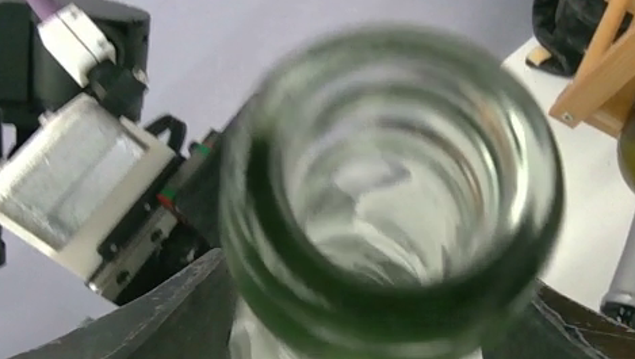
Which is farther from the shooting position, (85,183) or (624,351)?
(85,183)

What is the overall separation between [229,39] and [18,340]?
42.9 cm

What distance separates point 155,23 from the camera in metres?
0.587

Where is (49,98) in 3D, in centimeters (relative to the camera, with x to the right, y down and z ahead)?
(-11.5, -3.5, 26.2)

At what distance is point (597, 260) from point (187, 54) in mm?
436

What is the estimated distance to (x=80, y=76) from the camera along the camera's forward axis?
0.192 meters

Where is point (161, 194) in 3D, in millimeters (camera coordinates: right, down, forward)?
(-60, 6, 233)

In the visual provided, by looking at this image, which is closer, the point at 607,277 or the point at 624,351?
the point at 624,351

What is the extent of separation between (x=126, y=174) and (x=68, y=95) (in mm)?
88

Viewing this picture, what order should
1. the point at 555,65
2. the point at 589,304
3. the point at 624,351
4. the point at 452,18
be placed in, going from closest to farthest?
1. the point at 624,351
2. the point at 589,304
3. the point at 555,65
4. the point at 452,18

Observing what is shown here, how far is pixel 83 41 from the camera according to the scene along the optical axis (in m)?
0.194

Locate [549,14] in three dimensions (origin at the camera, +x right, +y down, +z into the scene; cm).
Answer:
(25.5, -18.1, 62.9)

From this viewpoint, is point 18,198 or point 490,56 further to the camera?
point 490,56

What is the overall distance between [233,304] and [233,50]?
0.511 meters

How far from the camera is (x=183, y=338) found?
10.6 cm

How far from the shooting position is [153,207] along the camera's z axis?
234 millimetres

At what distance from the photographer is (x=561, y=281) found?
46.9 centimetres

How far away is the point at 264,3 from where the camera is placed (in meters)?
0.611

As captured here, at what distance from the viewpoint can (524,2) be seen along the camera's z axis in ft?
2.316

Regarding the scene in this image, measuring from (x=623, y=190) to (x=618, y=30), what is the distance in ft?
0.512

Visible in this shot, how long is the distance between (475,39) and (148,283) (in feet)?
1.902

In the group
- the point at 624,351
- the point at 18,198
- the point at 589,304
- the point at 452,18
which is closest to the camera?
the point at 624,351

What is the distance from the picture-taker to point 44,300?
689 millimetres
